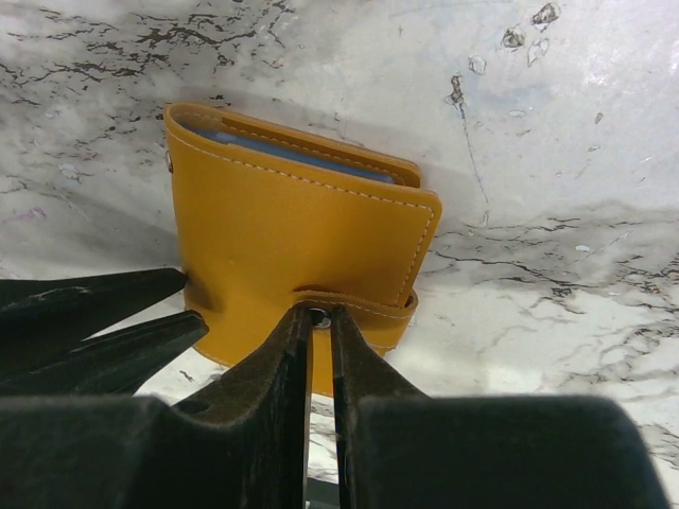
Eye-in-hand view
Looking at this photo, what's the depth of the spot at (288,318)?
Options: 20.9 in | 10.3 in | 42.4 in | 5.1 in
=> 5.1 in
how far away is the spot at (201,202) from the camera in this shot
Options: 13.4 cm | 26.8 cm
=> 13.4 cm
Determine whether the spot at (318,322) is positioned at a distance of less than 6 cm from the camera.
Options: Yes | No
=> No
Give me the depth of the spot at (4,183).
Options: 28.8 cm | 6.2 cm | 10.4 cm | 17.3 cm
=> 17.3 cm
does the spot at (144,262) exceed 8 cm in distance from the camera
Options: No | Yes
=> Yes
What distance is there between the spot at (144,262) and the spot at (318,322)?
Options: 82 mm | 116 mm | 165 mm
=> 82 mm
